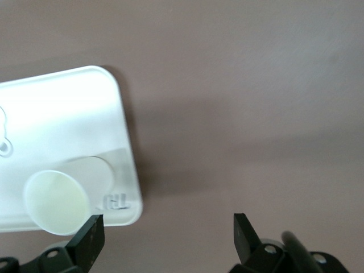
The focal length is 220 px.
distance from camera to the tray at pixel (x=62, y=114) = 30 cm
distance from camera to the surface at (x=226, y=21) = 25 cm
distance from camera to the standing cup at pixel (x=57, y=199) = 24 cm
